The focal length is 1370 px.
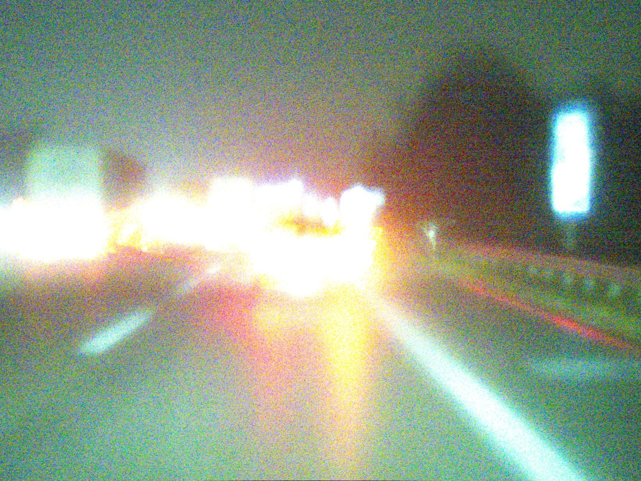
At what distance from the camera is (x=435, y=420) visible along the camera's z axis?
1052cm

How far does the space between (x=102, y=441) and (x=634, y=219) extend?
24342mm

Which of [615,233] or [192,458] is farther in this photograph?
[615,233]

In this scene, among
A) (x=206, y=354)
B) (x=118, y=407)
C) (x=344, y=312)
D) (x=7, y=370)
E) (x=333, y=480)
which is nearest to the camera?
(x=333, y=480)

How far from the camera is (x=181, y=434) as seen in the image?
30.9ft

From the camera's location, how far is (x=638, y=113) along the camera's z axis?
3165cm

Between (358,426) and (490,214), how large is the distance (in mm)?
22952

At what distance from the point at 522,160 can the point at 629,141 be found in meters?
2.49

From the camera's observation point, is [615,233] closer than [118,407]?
No

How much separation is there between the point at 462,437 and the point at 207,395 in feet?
9.35

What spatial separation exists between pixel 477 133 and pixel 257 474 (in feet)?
81.0

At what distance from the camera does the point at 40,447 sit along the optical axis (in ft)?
29.8

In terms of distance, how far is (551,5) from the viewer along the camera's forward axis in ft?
104

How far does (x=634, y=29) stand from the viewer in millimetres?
31432

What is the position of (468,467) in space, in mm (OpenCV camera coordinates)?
(920, 1395, 8518)

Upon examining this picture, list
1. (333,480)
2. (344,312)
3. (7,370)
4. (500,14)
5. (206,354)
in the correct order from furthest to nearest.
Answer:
(500,14) > (344,312) > (206,354) > (7,370) > (333,480)

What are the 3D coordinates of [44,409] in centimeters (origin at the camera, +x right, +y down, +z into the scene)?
(-213, 130, 1060)

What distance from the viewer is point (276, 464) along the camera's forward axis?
845 centimetres

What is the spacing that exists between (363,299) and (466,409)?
11.7 meters

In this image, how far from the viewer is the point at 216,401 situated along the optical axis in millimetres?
11351

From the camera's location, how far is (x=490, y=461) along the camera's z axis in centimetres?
863

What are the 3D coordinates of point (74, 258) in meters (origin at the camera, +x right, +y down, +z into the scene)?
(-8.45, 0.61, 47.13)

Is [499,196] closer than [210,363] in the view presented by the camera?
No
